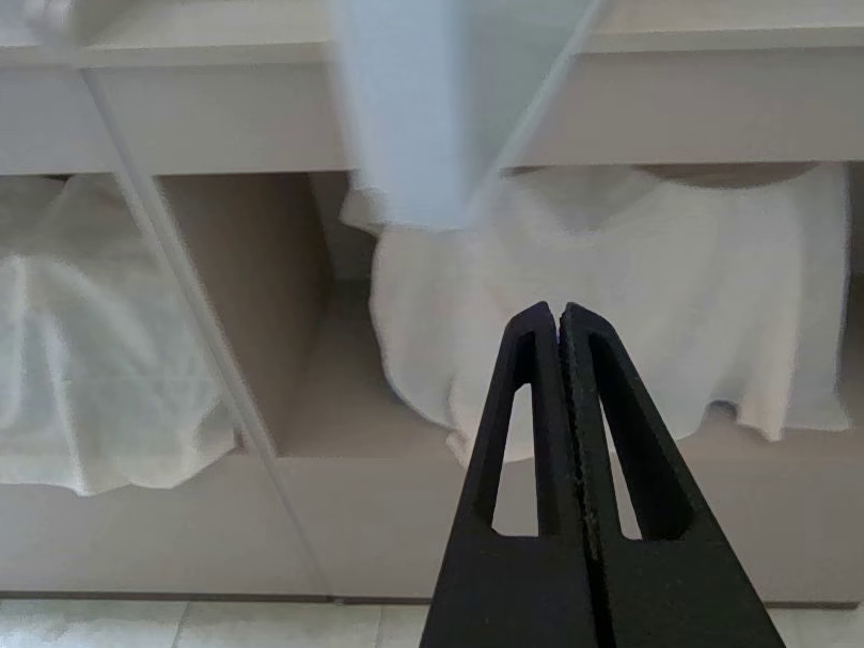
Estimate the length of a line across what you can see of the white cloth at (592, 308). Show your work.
Actual size ≈ 53.4 cm
Opposite edges: (375, 323), (845, 291)
Size in pixels = √((845 - 375)² + (323 - 291)²) = 471 px
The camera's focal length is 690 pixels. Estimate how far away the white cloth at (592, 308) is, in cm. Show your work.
Depth = focal length × actual size / size in pixels = 690 × 53.4 / 471 = 78.2 cm
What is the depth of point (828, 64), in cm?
48.1
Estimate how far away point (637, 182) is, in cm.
68.7
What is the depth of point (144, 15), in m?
0.519
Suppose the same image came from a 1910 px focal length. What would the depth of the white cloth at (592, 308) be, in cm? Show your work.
Depth = focal length × actual size / size in pixels = 1910 × 53.4 / 471 = 216.5 cm
